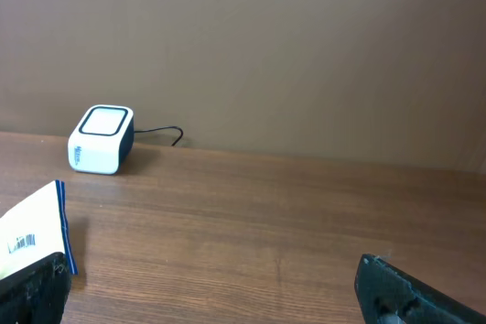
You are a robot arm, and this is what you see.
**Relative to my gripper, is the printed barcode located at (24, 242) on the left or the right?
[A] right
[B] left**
[B] left

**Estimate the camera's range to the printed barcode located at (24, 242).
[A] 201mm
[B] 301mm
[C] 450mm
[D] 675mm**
[B] 301mm

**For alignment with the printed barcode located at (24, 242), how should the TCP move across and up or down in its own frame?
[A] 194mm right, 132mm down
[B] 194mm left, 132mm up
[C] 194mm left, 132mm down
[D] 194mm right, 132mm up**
[C] 194mm left, 132mm down

